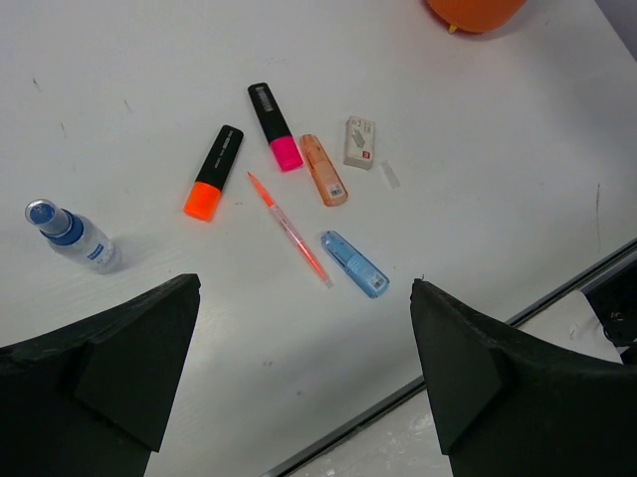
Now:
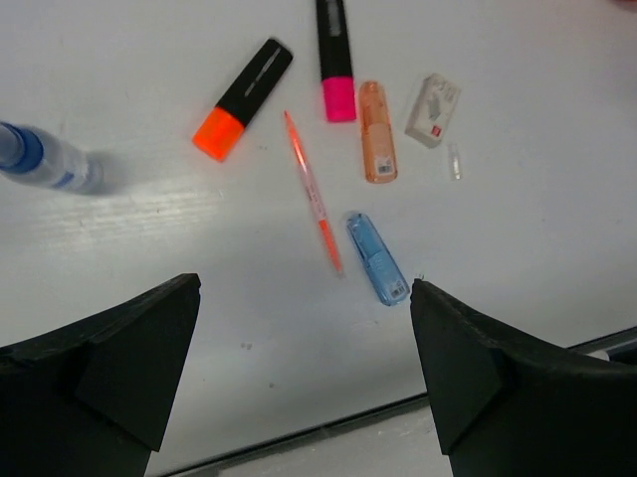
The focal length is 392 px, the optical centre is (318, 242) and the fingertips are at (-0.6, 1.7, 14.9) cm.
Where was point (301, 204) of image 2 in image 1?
[279, 237]
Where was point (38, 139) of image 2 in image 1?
[77, 219]
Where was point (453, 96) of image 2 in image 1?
[370, 128]
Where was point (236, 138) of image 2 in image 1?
[216, 200]
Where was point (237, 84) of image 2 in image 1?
[207, 162]
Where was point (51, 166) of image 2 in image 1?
[87, 243]
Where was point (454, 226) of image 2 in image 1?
[408, 222]
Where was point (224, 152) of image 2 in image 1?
[210, 213]
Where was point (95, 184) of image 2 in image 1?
[117, 260]
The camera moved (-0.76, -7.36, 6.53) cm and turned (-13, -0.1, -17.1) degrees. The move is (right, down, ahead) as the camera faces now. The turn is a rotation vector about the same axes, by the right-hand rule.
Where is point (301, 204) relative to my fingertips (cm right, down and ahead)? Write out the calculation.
In image 1: (279, 237)
Lens distortion: small
Corrected for the turn = (279, 237) rotated by (13, 0.1, 17.1) degrees = (295, 136)
Parallax in y = 136 - 204 = -68 px
Pixels from centre = 136 - 242 = -106 px
Depth = (focal length * move down - pixels from centre * move ahead) / parallax = (392 * (-7.36) - (-106) * 6.53) / (-68) = (-2885.12 - (-692.18)) / (-68) = -2192.94 / (-68) = 32.2 cm
Right of the camera = (x - centre x) * depth / focal length = (301 - 318) * 32.2 / 392 = -1.4 cm
Down from the camera = (y - centre y) * depth / focal length = (204 - 242) * 32.2 / 392 = -3.1 cm
Offset = (right, down, depth) - fingertips = (-1.4, -3.1, 32.2) - (-0.6, 1.7, 14.9) = (-0.8, -4.8, 17.3) cm
Is that point where the fingertips would close? no
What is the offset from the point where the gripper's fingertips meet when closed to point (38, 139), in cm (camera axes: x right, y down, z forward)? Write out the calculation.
In image 1: (77, 219)
Lens distortion: small
Corrected for the turn = (77, 219) rotated by (13, 0.1, 17.1) degrees = (95, 53)
Parallax in y = 53 - 139 = -86 px
Pixels from centre = 53 - 242 = -189 px
Depth = (focal length * move down - pixels from centre * move ahead) / parallax = (392 * (-7.36) - (-189) * 6.53) / (-86) = (-2885.12 - (-1234.17)) / (-86) = -1650.95 / (-86) = 19.2 cm
Right of the camera: about -13.9 cm
Down from the camera: about -5.1 cm
Offset = (right, down, depth) - fingertips = (-13.9, -5.1, 19.2) - (-0.6, 1.7, 14.9) = (-13.3, -6.8, 4.3) cm
Is that point where the fingertips would close? no
